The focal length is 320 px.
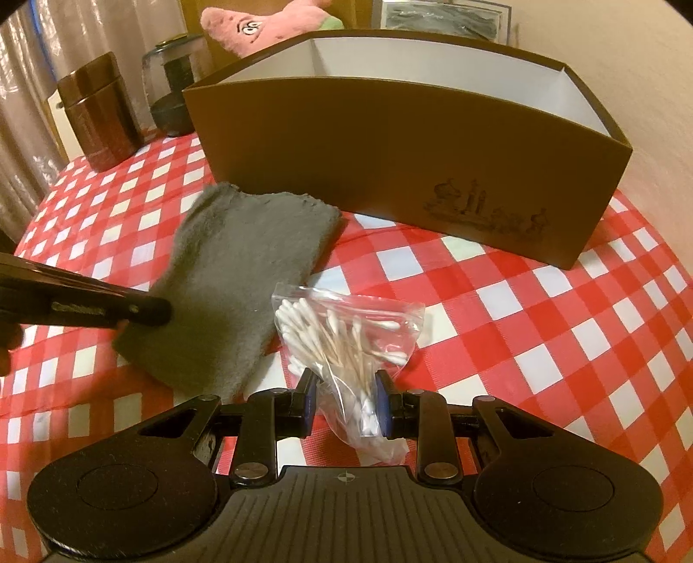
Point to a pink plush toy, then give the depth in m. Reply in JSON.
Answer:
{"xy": [264, 26], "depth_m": 0.348}

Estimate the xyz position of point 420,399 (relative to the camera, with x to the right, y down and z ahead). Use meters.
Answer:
(0.022, 0.029, 0.090)

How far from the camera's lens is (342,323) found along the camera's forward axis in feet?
0.516

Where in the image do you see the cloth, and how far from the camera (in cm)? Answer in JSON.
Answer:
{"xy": [243, 269], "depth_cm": 23.1}

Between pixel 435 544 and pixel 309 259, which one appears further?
pixel 309 259

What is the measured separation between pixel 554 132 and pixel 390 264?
0.146 metres

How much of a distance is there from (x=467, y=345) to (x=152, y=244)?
0.295 meters

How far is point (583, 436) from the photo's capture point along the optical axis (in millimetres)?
145

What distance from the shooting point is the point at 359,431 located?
0.135 metres

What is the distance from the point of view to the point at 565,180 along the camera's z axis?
159 millimetres

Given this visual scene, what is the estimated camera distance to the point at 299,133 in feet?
0.707

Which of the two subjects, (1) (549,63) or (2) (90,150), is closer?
(1) (549,63)

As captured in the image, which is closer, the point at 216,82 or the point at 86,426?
the point at 86,426

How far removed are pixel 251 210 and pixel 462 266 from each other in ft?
0.591

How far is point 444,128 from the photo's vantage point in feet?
0.564

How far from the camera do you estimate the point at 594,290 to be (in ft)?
0.662

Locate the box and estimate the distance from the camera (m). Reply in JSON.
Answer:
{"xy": [412, 147], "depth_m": 0.193}

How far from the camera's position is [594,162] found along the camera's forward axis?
13.9 cm

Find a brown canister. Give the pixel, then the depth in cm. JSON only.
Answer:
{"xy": [101, 113], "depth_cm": 33.0}

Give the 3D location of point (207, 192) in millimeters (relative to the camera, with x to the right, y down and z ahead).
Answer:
(-135, -104, 282)

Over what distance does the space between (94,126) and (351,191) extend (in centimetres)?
45.1
